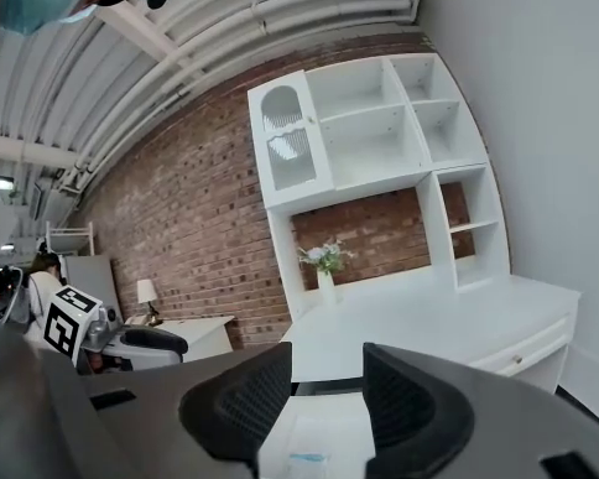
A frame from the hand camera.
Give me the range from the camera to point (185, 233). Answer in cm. 136 cm.
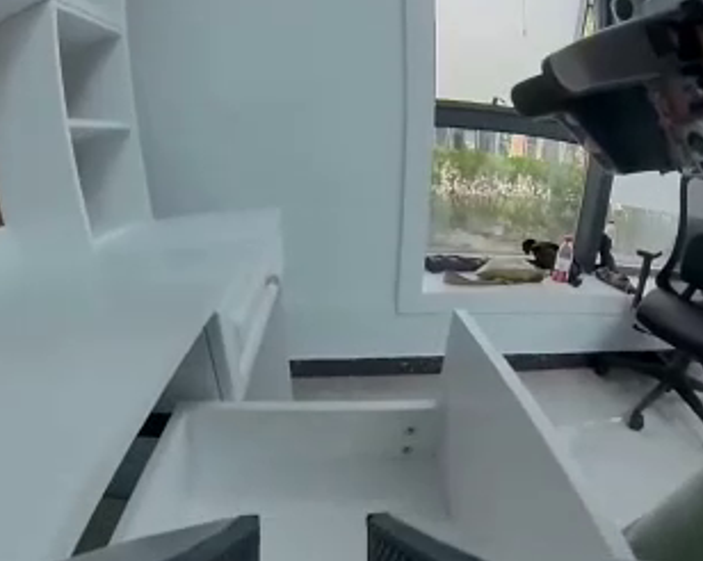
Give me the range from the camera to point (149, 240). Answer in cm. 65 cm.
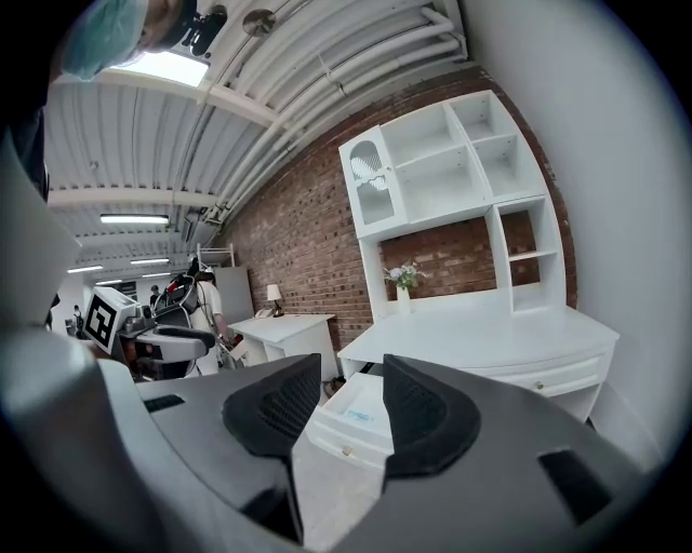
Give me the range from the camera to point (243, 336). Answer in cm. 153 cm.
